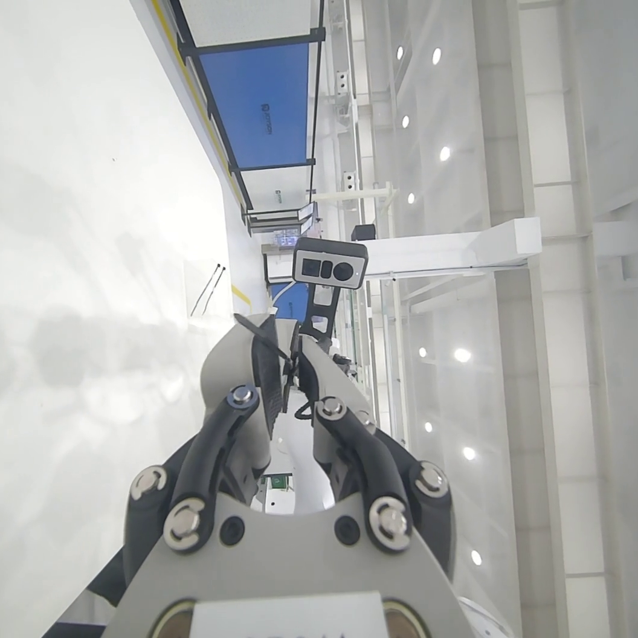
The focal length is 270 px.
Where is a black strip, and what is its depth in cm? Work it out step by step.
Location: (316, 34)
Endpoints: (183, 55), (325, 31)
Span in pixels = sqrt((325 - 183)^2 + (55 - 31)^2) = 144 px
Actual span: about 95.3 cm
Distance = focal length * actual span / span in pixels = 270 * 95.3 / 144 = 178.7 cm
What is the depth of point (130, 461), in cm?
26.5
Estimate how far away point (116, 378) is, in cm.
25.5
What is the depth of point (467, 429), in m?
3.502
